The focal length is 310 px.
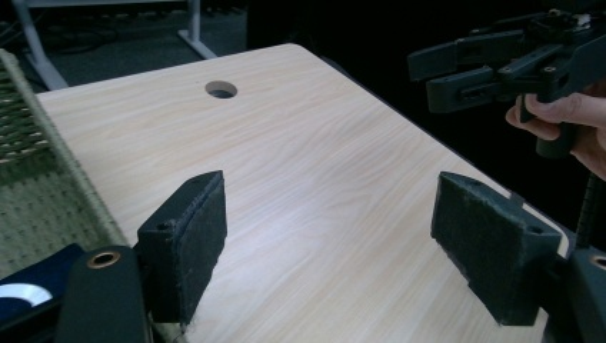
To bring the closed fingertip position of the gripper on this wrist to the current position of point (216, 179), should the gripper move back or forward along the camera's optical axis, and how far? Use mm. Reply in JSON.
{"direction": "back", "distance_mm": 21}

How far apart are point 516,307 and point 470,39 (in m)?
0.250

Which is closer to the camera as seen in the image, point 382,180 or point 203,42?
point 382,180

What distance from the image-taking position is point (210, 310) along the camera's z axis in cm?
26.8

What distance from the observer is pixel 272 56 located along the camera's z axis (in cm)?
60.2

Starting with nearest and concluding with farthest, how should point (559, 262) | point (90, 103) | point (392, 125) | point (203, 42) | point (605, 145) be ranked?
point (559, 262) < point (605, 145) < point (90, 103) < point (392, 125) < point (203, 42)

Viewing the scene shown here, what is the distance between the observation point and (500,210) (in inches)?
2.94

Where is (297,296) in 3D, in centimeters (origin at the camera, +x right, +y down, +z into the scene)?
(-0.5, 11.9, 29.5)

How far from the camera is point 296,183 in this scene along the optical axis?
393mm

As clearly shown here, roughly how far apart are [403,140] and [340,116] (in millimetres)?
112

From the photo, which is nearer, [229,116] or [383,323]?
[383,323]

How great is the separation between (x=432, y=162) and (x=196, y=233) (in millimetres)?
479

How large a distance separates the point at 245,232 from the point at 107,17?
213.0 centimetres

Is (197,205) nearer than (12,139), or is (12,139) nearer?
(197,205)

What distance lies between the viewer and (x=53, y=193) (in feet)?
0.977

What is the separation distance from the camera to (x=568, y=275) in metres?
0.063

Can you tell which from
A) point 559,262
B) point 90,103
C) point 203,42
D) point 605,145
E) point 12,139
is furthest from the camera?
point 203,42

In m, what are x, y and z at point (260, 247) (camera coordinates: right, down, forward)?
(-0.044, 0.078, 0.320)

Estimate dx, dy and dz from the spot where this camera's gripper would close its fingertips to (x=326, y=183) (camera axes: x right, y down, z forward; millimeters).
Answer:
(21, 8, 292)

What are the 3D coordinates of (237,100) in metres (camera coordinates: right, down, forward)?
(-0.101, -0.110, 0.479)

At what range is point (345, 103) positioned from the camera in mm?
549

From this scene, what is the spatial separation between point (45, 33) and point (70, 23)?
165mm

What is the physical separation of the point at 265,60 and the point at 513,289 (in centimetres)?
57.8

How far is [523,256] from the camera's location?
0.068m

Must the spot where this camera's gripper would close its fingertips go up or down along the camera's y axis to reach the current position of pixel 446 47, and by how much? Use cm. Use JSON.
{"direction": "up", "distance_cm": 11.3}

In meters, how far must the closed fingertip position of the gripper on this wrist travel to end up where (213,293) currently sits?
0.214

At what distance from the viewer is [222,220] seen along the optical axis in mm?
95
